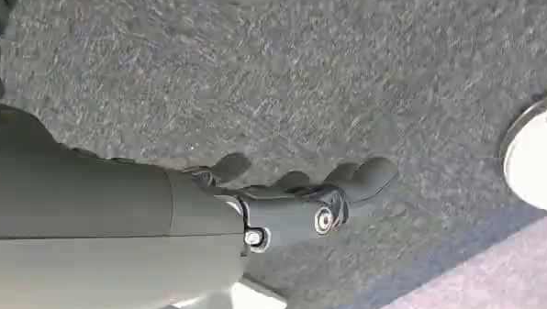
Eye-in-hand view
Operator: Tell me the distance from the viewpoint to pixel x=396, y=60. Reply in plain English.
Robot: Estimated at 73.2 cm.
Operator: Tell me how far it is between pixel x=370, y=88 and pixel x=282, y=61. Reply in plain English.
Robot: approx 18.3 cm
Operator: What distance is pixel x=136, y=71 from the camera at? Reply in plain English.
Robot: The depth is 84.1 cm.
